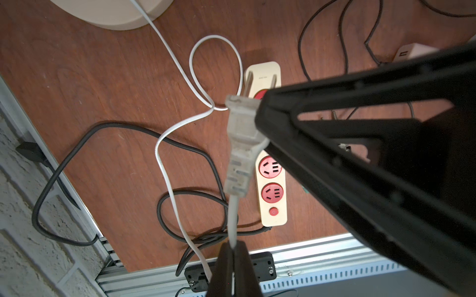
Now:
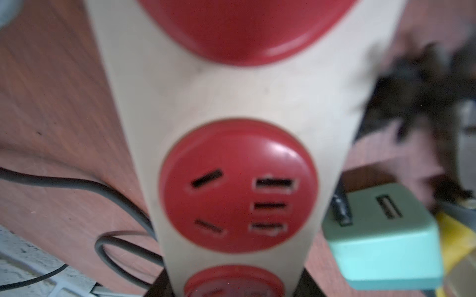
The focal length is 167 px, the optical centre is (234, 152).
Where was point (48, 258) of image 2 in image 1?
[76, 233]
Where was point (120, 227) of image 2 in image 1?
[194, 182]
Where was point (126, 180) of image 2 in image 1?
[220, 150]
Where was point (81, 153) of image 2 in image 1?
[206, 135]
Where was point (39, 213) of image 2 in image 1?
[134, 174]
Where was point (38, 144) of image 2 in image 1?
[185, 128]
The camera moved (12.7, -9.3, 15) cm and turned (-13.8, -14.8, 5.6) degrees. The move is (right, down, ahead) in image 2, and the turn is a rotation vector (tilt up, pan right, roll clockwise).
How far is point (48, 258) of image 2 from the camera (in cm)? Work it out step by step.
In image 1: (76, 233)
Lens distortion: small, but non-square pixels can throw off triangulation
Estimated depth ≈ 30.7 cm
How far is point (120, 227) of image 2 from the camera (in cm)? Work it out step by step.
In image 1: (194, 182)
Lens distortion: small, but non-square pixels can throw off triangulation
Estimated depth ≈ 17.0 cm
